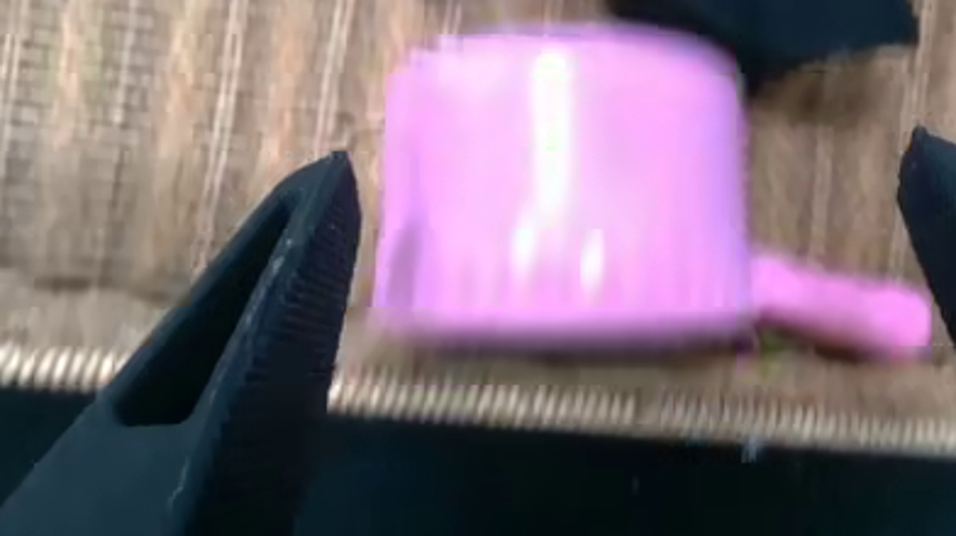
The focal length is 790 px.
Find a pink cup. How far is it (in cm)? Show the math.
Pixel: (562, 188)
Endpoints: (651, 348), (659, 31)
Size in pixels = √((659 − 651)² + (348 − 31)²) = 317 px
True size ≈ 6.1 cm
Distance from the camera = focal length × true size / size in pixels = 790 × 6.1 / 317 = 15.2 cm
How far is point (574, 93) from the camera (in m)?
0.15
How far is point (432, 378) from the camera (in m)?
0.17
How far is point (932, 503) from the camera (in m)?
0.25
